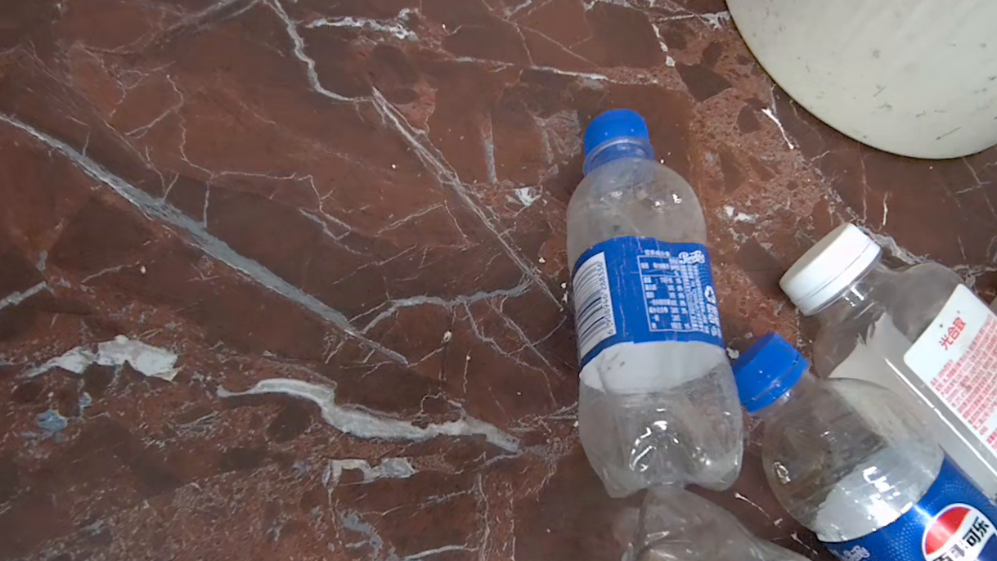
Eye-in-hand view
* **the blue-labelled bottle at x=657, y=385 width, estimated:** 5.4 centimeters.
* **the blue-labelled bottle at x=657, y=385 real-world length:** 15.3 centimeters.
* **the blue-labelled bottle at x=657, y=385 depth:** 19.4 centimeters.
